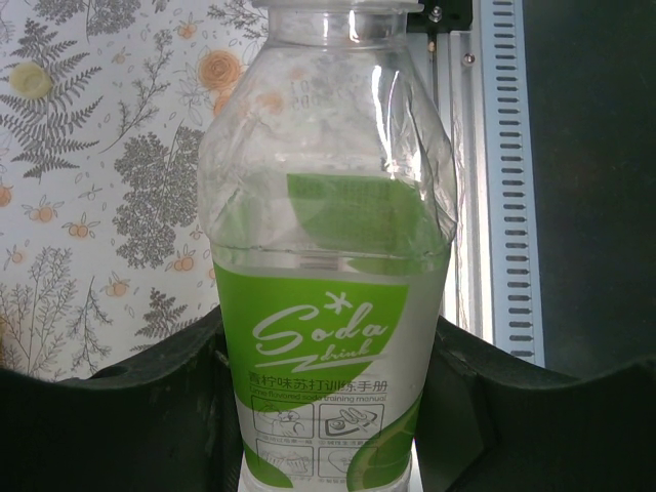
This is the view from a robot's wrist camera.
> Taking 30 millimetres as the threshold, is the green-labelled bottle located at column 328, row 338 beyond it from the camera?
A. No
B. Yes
B. Yes
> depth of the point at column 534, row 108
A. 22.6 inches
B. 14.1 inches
B. 14.1 inches
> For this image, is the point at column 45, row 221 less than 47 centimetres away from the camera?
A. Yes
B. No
A. Yes
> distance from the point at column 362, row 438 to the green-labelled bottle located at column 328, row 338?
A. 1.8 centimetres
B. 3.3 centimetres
B. 3.3 centimetres
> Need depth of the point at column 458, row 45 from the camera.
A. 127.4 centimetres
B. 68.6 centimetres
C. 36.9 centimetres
C. 36.9 centimetres
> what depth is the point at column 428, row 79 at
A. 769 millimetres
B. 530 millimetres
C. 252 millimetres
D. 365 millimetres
D. 365 millimetres
